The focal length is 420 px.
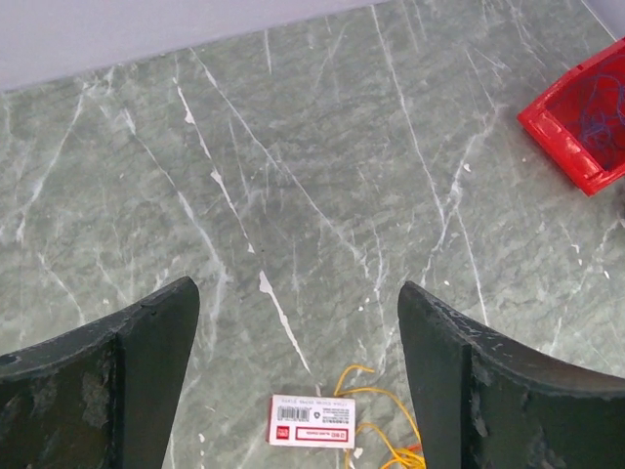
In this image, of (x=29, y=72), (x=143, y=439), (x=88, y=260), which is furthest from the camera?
(x=29, y=72)

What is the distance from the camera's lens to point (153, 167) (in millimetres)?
415

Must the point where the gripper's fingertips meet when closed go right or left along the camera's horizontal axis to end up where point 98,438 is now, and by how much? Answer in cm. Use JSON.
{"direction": "left", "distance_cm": 3.6}

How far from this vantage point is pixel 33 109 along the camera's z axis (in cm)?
41.7

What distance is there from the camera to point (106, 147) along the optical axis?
1.362 feet

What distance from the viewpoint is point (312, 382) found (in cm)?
36.4

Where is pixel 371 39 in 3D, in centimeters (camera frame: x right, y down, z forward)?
(7.4, -24.2, 52.4)

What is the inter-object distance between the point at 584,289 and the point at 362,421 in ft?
0.910

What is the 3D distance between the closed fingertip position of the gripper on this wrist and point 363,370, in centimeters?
25.4

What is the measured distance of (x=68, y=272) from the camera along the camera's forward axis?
14.43 inches

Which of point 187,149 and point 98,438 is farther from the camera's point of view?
point 187,149

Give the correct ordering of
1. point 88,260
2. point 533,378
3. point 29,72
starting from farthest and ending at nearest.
point 29,72 > point 88,260 > point 533,378

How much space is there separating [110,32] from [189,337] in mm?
402

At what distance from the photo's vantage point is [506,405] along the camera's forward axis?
6.6 cm

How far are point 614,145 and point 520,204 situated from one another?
0.542 ft

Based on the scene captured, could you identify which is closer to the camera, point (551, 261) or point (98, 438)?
point (98, 438)

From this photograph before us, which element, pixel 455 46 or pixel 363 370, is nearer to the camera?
pixel 363 370

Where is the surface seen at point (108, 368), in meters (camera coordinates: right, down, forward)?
(-0.041, 0.027, 0.083)

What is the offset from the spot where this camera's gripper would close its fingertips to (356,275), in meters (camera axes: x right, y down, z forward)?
(0.048, 0.021, 0.258)

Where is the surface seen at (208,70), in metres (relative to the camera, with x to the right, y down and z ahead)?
(-0.115, -0.181, 0.468)

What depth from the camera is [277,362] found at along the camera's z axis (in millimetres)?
366

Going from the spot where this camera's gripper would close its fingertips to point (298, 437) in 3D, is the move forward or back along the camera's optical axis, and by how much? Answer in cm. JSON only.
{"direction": "forward", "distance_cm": 18.2}

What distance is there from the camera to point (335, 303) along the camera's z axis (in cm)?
39.4

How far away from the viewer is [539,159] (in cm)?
49.6

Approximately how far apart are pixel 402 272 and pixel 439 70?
0.272 metres

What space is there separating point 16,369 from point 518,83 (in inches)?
23.76

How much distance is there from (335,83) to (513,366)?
1.511 ft
